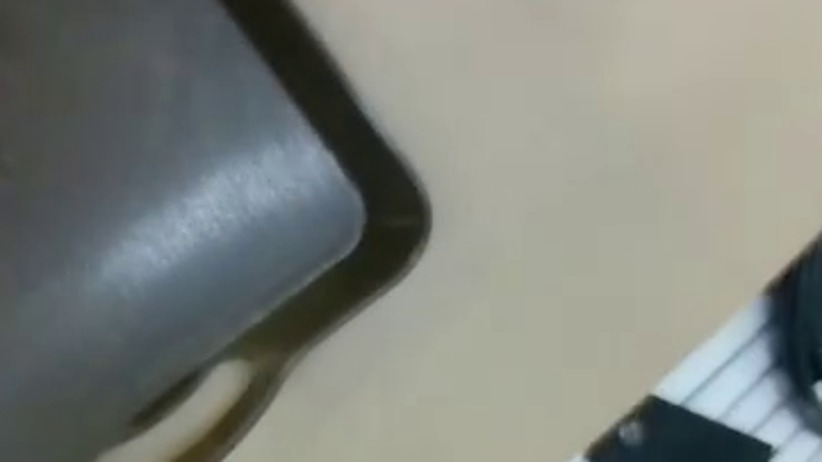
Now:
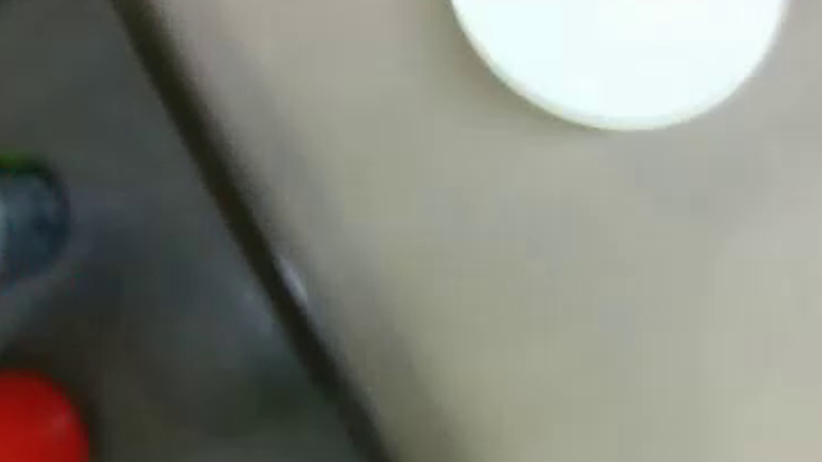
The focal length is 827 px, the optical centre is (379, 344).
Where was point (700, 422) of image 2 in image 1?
out of view
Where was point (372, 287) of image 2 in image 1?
out of view
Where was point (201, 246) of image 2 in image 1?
out of view
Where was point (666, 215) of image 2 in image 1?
out of view
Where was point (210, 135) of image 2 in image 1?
out of view
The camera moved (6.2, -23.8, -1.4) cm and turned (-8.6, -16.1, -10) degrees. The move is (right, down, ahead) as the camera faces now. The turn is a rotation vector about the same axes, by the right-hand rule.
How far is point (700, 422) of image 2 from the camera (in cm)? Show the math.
Same point in image 1: out of view, so can't triangulate
Estimated depth ≈ 31.4 cm
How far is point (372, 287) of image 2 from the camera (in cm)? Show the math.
Same point in image 1: out of view, so can't triangulate
Estimated depth ≈ 30.9 cm
